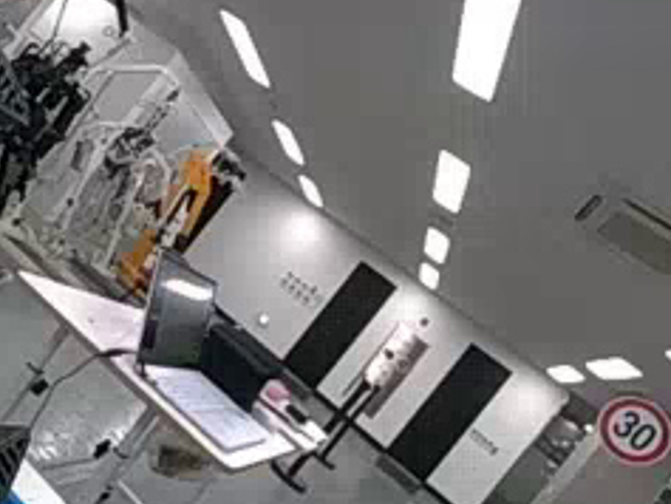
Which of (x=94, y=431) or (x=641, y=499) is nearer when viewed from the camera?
(x=94, y=431)

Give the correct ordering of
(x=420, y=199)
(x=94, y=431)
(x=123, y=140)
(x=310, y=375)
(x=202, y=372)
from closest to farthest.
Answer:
(x=202, y=372) < (x=94, y=431) < (x=123, y=140) < (x=420, y=199) < (x=310, y=375)

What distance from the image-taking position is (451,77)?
4.001 meters

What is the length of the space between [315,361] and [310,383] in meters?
0.323

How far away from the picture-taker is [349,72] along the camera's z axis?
4.799 metres

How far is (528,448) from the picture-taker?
348.44 inches

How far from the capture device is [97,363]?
3.472 metres

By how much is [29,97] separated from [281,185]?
5.465 metres

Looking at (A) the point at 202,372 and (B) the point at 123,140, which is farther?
(B) the point at 123,140

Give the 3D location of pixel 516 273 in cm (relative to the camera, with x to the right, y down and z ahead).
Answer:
(173.5, 21.2, 631.4)

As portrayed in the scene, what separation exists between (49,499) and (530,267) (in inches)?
230.84

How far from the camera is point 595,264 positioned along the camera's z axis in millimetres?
5014

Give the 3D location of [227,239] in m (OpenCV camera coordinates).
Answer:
(-1.461, -0.173, 8.194)

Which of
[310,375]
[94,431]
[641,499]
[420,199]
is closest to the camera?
[94,431]

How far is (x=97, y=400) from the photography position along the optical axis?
9.808ft

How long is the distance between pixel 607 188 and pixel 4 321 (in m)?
3.522

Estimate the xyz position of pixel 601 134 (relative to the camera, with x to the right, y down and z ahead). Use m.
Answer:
(1.400, -0.626, 3.537)

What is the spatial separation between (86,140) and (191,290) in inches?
167.26

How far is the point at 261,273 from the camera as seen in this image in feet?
27.044

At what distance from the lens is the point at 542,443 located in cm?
889.0

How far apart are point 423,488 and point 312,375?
2.167 m

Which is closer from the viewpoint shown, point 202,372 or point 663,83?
point 202,372

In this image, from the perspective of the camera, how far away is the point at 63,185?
5.104 meters
